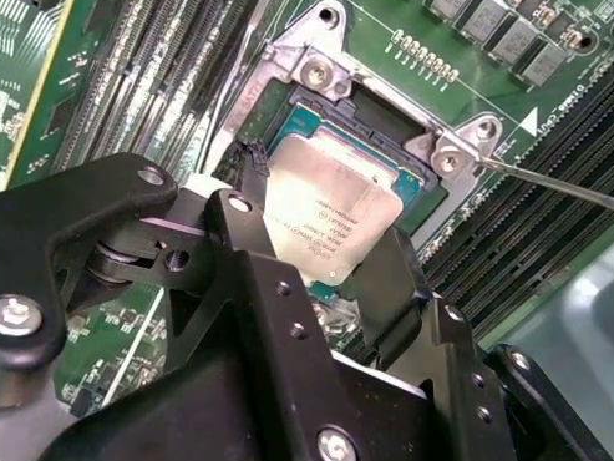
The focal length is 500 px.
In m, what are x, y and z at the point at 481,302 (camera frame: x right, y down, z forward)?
(0.062, 0.026, 0.178)

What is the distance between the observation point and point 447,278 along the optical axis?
6.83 inches

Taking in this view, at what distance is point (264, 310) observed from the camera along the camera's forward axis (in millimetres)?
80

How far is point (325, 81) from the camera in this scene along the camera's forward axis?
0.14 m

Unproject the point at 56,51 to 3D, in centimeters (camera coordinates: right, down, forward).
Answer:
(-5.5, -3.9, 10.7)

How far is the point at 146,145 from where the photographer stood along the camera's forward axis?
0.15 meters

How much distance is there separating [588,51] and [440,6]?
45mm

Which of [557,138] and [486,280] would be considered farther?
[486,280]

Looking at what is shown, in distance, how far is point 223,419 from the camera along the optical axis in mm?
67

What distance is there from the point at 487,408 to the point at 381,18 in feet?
0.33

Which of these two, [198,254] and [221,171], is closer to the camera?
[198,254]

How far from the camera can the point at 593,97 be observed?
0.14 m

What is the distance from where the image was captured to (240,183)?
13.2 cm

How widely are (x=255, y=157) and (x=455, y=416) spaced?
0.09 metres

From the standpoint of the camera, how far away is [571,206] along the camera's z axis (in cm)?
15.8

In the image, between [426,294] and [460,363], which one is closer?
[460,363]

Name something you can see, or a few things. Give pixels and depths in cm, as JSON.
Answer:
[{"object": "cpu", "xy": [333, 213], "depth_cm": 15.5}, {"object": "dark motherboard socket", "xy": [365, 120], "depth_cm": 14.6}, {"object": "thin retention lever", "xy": [584, 194], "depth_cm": 11.1}]

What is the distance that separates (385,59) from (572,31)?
49 millimetres
